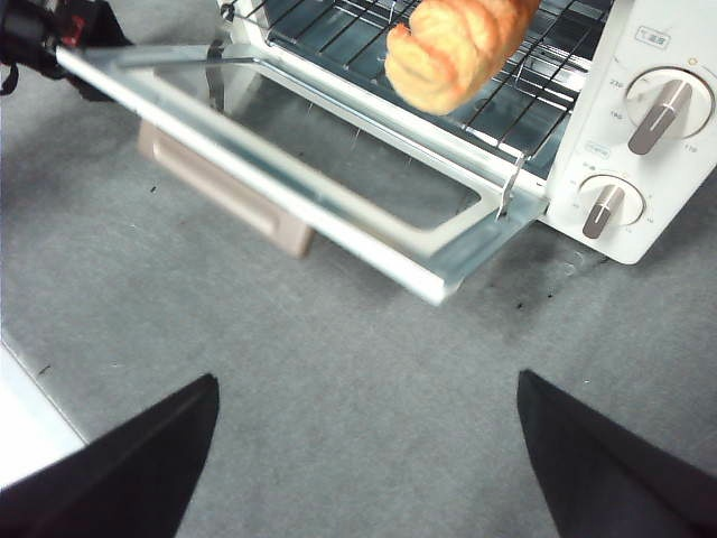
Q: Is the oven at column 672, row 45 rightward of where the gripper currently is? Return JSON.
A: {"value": true}
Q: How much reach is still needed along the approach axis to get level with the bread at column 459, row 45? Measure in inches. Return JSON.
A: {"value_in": 8.0}
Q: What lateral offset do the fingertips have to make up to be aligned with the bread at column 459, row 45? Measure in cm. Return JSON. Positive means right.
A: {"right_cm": 5.1}
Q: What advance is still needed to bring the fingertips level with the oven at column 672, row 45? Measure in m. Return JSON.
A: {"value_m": 0.121}
